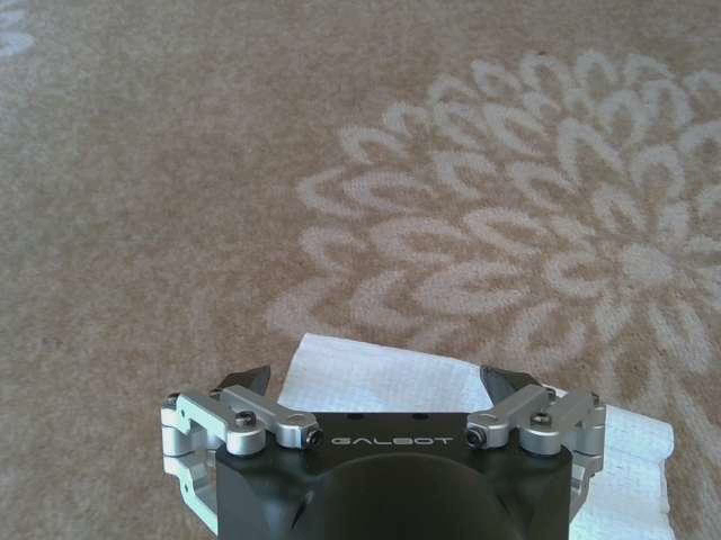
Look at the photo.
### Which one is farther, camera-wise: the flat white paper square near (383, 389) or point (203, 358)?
point (203, 358)

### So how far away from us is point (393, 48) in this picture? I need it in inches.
15.3 inches

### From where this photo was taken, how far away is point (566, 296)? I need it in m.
0.261 meters

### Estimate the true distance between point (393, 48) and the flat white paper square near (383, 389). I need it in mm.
311 millimeters

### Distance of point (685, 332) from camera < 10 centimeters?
no

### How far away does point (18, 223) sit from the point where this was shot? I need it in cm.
30.5 centimeters

